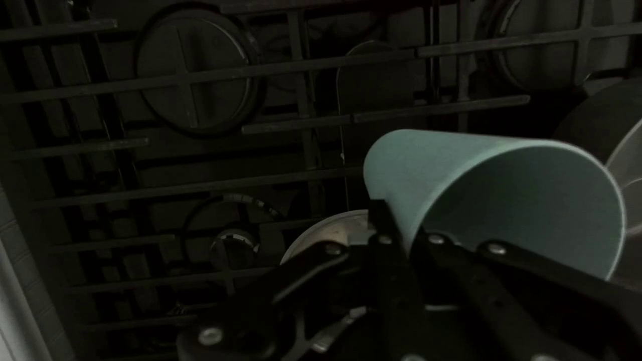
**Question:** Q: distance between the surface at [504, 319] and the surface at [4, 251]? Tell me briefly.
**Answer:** About 22 inches.

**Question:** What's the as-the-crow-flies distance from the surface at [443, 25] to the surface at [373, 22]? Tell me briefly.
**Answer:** 3 inches

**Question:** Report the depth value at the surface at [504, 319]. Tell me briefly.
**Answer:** About 3 inches from the camera.

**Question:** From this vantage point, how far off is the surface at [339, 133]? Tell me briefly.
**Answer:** Somewhere near 15 inches.

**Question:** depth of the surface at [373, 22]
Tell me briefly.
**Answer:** Maybe 14 inches.

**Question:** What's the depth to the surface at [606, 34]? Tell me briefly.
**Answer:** Approximately 13 inches.

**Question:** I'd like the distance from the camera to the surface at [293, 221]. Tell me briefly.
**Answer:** Estimated at 15 inches.

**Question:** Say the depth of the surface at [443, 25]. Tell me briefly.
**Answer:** About 14 inches.

